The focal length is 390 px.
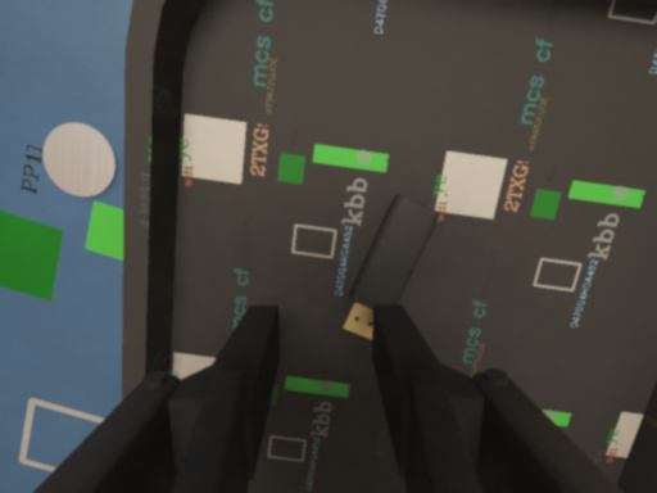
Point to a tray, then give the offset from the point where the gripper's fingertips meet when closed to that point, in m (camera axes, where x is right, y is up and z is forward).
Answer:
[317, 168], offset (-0.003, 0.056, 0.007)

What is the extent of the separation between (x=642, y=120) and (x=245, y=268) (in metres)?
0.15

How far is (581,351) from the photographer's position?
152 millimetres

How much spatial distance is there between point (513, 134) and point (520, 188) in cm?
1.9

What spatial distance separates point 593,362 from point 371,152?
0.394ft

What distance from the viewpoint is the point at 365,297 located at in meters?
0.14

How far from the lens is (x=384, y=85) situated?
0.13 m

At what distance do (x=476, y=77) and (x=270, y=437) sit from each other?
159 millimetres

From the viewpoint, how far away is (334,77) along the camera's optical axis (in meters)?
0.13

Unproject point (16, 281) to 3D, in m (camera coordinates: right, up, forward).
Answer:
(-0.122, -0.014, 0.152)

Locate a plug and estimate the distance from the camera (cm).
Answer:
(389, 261), 13.5 cm

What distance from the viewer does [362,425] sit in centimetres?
16.1

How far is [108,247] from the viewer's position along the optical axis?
0.486 feet

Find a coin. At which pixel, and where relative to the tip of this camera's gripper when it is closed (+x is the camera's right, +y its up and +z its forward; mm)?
(80, 159), offset (-88, 60, 9)

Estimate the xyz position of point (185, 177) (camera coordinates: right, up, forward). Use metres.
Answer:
(-0.051, 0.024, 0.138)

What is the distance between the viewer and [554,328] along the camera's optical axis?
149 mm

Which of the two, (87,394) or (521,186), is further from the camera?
(87,394)

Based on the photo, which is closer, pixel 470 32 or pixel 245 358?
pixel 245 358

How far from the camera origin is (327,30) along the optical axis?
4.97 inches

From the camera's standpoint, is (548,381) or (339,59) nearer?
(339,59)
